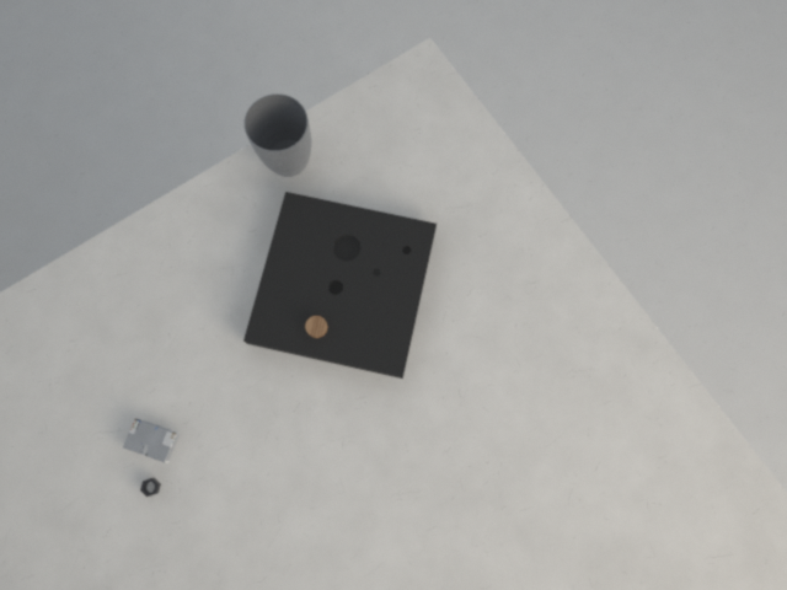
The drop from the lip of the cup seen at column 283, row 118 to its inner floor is 9.5 centimeters.
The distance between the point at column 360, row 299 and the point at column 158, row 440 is 29.6 centimeters.
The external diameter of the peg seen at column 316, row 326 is 2.6 centimeters.
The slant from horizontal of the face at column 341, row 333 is 0°.
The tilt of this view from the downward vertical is 14°.
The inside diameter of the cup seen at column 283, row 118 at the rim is 7.4 centimeters.
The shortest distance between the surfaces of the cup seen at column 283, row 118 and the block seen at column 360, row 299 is 2.3 centimeters.
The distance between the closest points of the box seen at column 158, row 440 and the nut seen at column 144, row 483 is 2.1 centimeters.
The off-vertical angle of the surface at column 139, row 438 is 90°.
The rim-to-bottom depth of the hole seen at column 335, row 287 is 1.3 centimeters.
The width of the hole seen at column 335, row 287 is 1.9 centimeters.
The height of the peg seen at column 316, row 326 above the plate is 0.9 centimeters.
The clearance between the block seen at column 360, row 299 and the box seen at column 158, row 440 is 13.3 centimeters.
